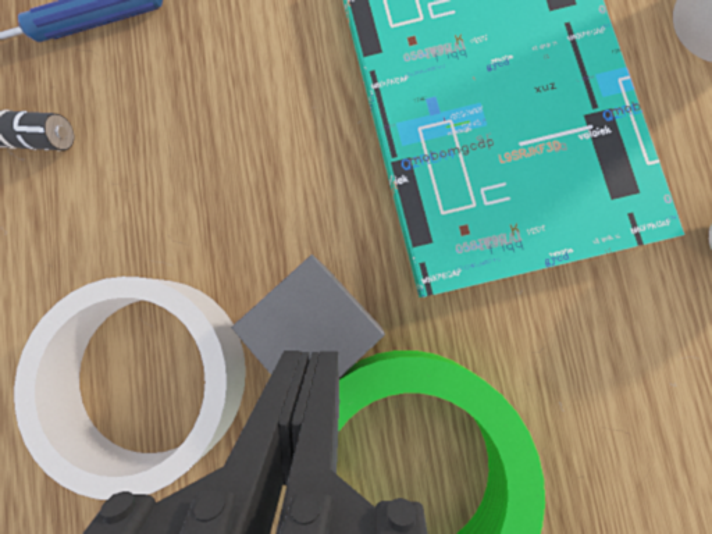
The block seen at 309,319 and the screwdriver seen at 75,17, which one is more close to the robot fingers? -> block
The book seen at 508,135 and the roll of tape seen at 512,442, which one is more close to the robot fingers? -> roll of tape
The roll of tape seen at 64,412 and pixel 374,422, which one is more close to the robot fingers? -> pixel 374,422
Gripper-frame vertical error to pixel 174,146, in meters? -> up 0.07
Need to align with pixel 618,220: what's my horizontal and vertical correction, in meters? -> right 0.13; up 0.04
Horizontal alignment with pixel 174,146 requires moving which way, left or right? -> left
